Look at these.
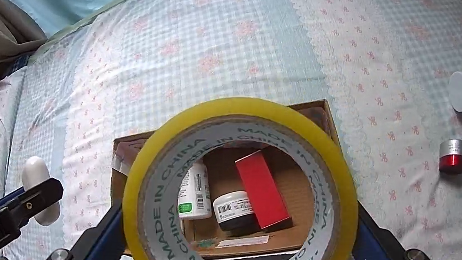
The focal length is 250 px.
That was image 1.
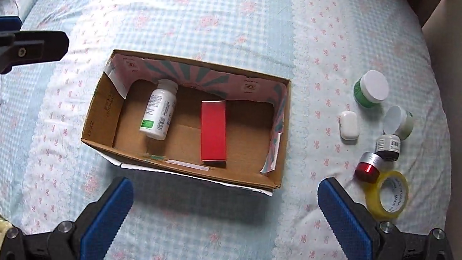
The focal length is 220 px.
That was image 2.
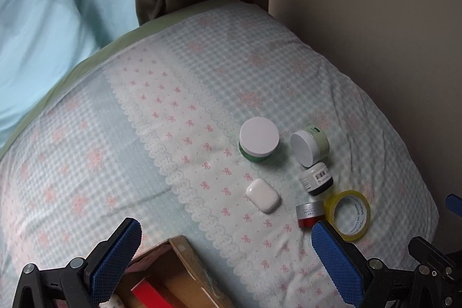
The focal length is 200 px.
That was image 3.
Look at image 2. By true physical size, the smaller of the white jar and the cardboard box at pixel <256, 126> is the white jar.
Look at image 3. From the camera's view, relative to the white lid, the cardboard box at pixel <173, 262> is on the left.
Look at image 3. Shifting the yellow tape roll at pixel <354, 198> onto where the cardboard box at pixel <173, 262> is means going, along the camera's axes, 34 centimetres to the left, 11 centimetres down and 1 centimetre back.
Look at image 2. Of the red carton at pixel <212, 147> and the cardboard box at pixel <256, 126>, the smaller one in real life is the red carton.
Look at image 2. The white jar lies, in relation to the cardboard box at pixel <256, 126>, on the left side of it in the image.
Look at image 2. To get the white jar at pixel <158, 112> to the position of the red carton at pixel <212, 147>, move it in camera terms 9 centimetres to the right, 6 centimetres down and 1 centimetre back.
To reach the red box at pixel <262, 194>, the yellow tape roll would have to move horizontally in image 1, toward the right.
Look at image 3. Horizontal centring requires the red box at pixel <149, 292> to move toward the right.
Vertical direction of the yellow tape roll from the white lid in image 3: down
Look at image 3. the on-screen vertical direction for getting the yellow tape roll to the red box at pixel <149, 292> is down
